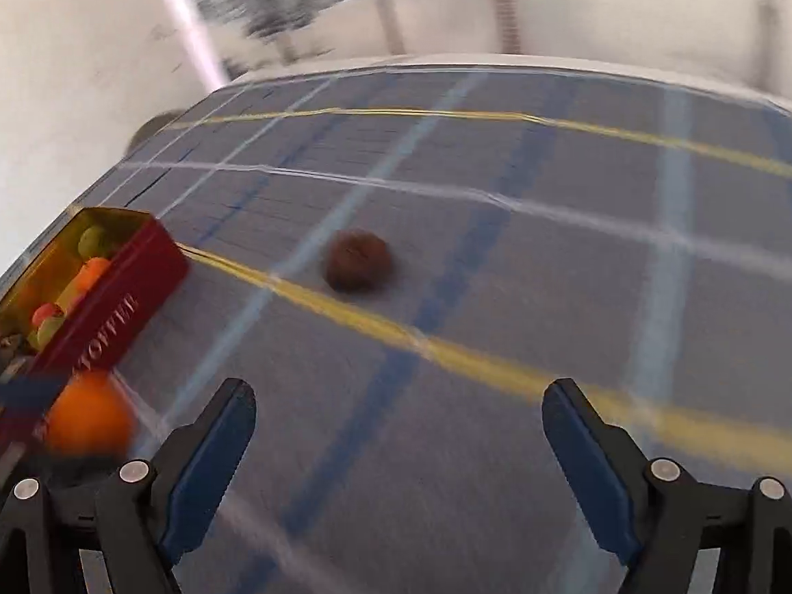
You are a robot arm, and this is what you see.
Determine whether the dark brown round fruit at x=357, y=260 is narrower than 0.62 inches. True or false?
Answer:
false
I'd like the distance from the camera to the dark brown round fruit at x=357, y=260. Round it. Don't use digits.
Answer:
nine inches
